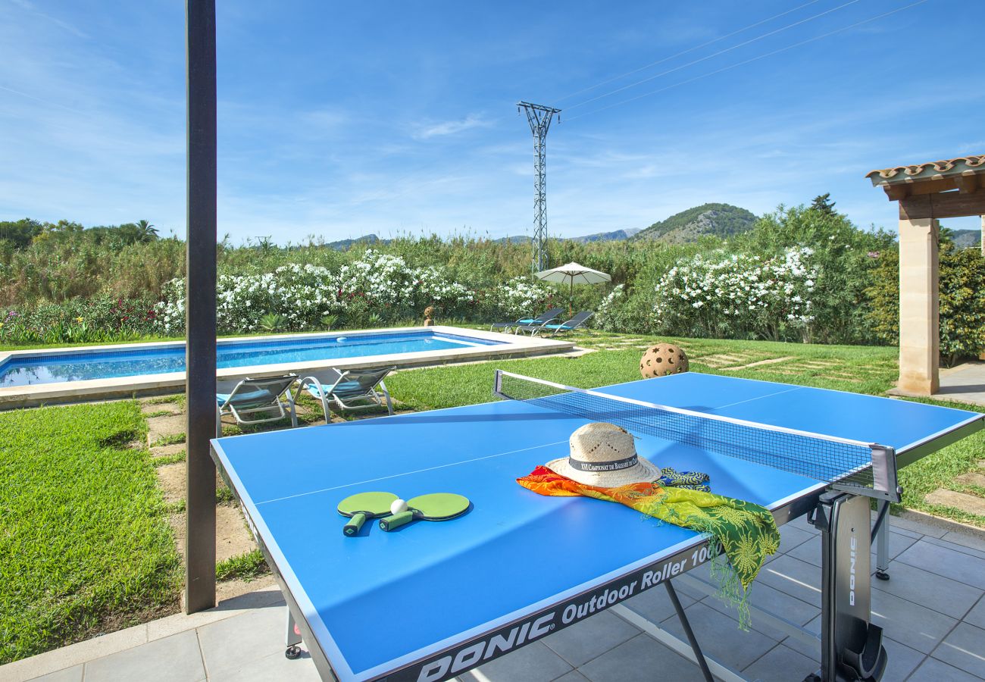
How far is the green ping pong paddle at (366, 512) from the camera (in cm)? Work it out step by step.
Edges: (343, 530), (398, 496)
Actual size: about 22.2 cm
Size in the image = sqrt((398 - 343)^2 + (530 - 496)^2) = 65 px
Focal length: about 570 px
Depth = focal length * actual size / size in the image = 570 * 22.2 / 65 = 194.7 cm
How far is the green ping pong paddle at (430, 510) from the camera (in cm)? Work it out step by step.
Edges: (379, 520), (470, 503)
Actual size: about 31.2 cm
Size in the image = sqrt((470 - 379)^2 + (520 - 503)^2) = 93 px
Depth = focal length * actual size / size in the image = 570 * 31.2 / 93 = 191.2 cm
